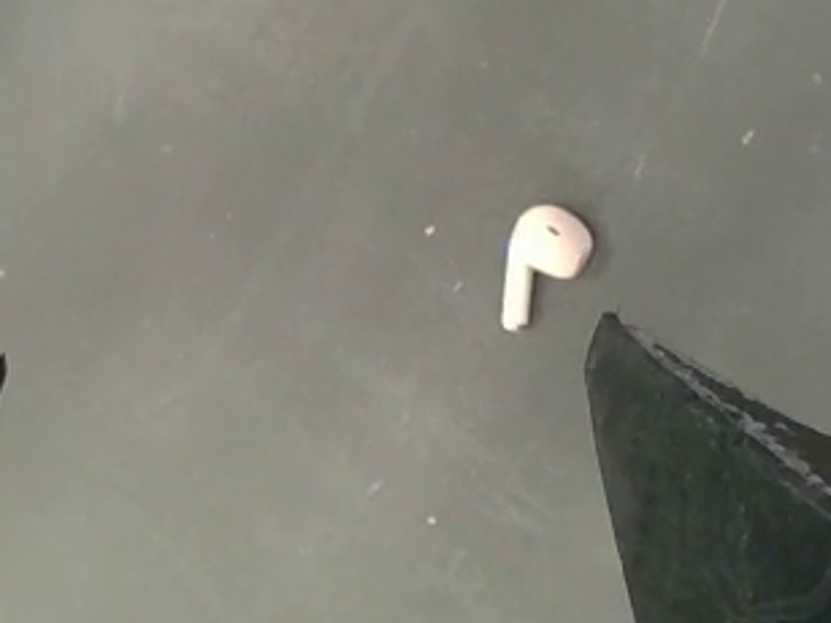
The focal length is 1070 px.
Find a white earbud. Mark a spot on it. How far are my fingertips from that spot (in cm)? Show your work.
Where the fingertips would meet: pixel (292, 348), depth ~ 14.9 cm
White earbud: pixel (550, 242), depth ~ 24.5 cm
Ahead = object depth - fingertip depth = 24.5 - 14.9 = 9.6 cm
Right of the fingertips ~ 5.7 cm
Down from the fingertips ~ -1.1 cm
Distance = sqrt(ahead**2 + right**2 + down**2) = sqrt(9.6**2 + 5.7**2 + (-1.1)**2) = 11.2 cm
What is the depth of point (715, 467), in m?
0.104
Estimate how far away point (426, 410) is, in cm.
26.9
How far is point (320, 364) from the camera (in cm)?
28.3
